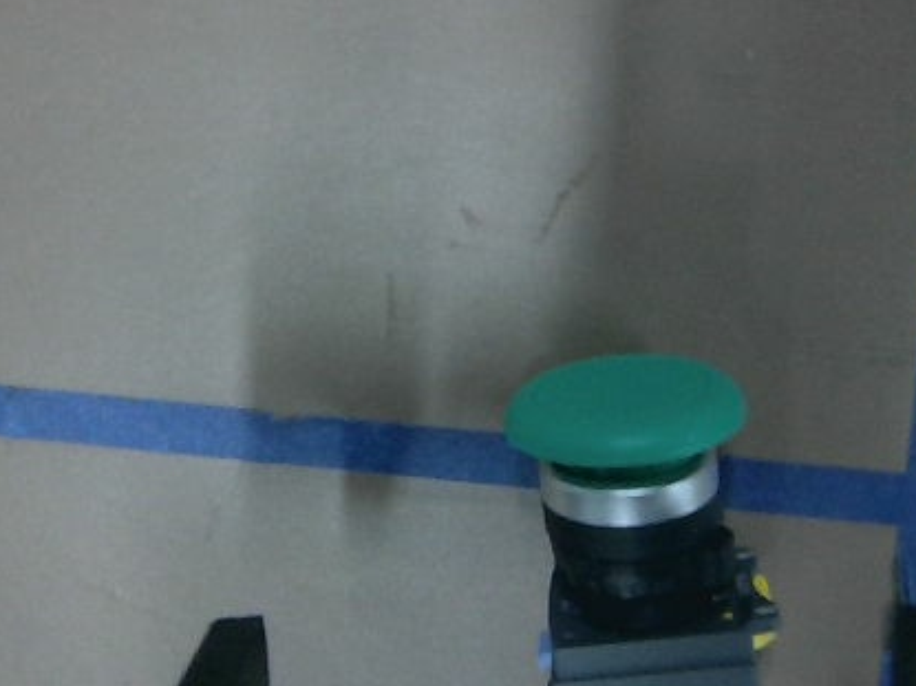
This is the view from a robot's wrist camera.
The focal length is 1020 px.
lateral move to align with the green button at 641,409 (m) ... right 0.01
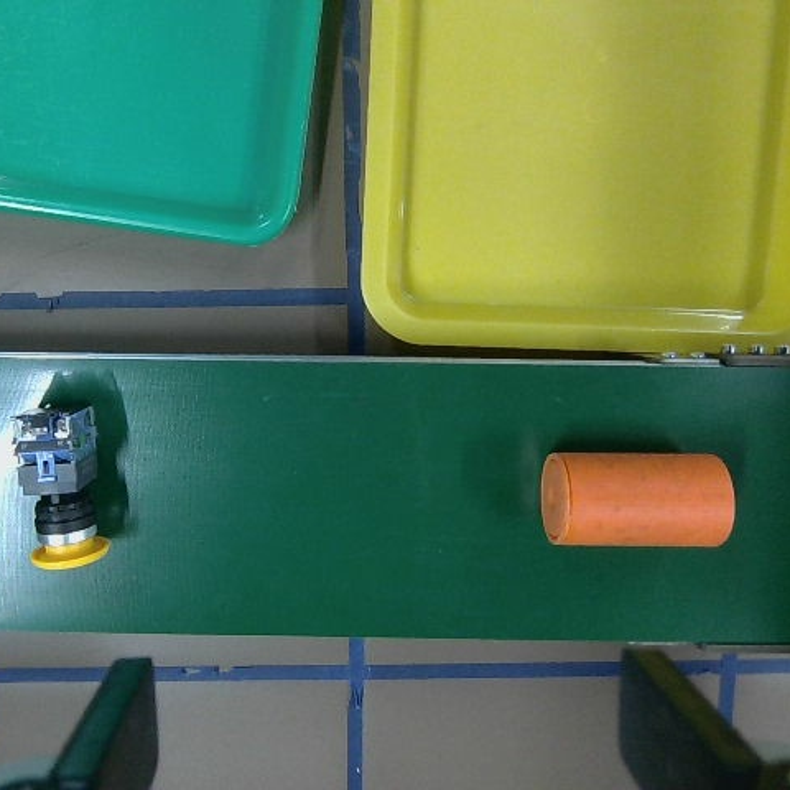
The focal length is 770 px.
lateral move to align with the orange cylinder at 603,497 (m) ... right 0.12
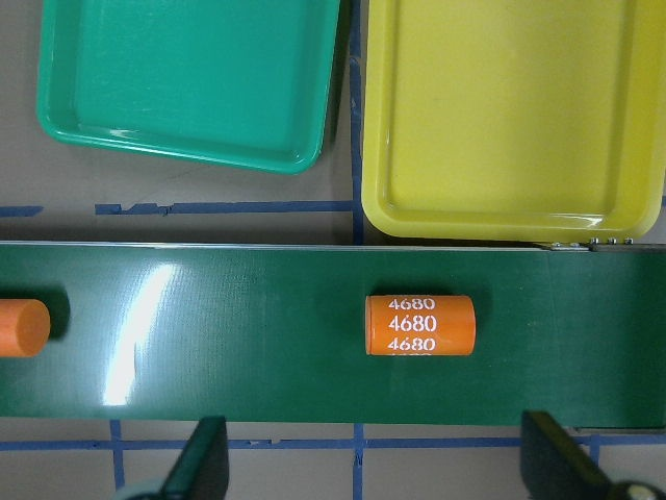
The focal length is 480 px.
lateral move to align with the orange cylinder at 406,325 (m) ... right 0.04
